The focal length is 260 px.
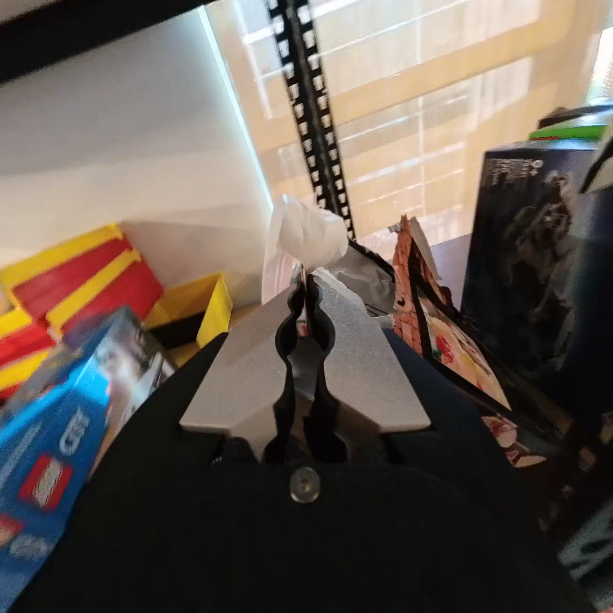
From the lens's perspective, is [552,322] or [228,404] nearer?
[228,404]

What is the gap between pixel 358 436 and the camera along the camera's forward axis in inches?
2.61

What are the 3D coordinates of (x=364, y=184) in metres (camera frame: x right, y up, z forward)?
(0.134, 0.282, 0.593)

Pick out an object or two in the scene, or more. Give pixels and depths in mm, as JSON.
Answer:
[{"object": "white bag", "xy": [305, 232], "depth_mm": 136}, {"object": "black post", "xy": [308, 116], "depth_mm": 506}]

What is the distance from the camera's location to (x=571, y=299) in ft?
0.83

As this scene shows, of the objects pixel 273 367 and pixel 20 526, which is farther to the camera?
pixel 20 526

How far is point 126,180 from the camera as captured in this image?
21.90 inches

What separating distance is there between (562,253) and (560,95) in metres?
0.59

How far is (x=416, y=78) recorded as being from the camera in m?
0.50

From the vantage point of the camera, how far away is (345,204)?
60.3cm

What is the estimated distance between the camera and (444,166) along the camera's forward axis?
0.60m

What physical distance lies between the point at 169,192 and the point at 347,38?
45.7 cm

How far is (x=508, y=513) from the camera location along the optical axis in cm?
4.9

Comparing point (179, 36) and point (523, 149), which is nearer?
point (523, 149)

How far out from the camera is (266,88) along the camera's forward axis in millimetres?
487

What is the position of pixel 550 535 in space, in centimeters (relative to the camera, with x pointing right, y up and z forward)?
(12.5, -11.7, 13.1)

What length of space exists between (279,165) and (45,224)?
1.797ft

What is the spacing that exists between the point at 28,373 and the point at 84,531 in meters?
0.59
